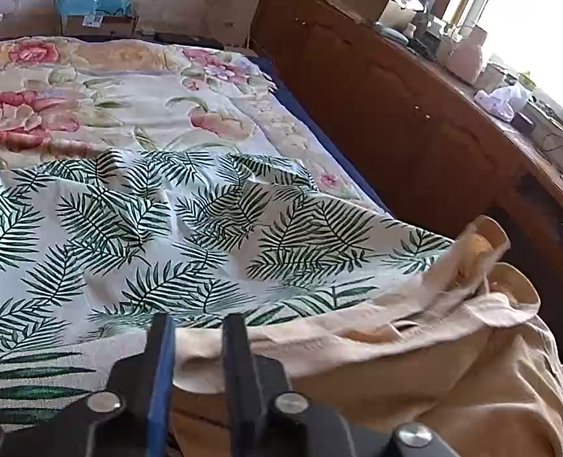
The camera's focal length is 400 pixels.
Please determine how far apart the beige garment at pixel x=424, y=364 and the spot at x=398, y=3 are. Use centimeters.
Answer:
154.5 centimeters.
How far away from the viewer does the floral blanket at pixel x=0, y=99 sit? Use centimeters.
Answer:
64.2 centimeters.
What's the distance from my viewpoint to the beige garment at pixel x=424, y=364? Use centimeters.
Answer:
16.1 centimeters.
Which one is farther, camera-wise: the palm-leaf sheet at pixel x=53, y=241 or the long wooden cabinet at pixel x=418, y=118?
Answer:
The long wooden cabinet.
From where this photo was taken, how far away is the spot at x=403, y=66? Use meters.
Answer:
1.285 meters.
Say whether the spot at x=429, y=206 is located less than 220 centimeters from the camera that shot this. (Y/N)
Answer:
Y.
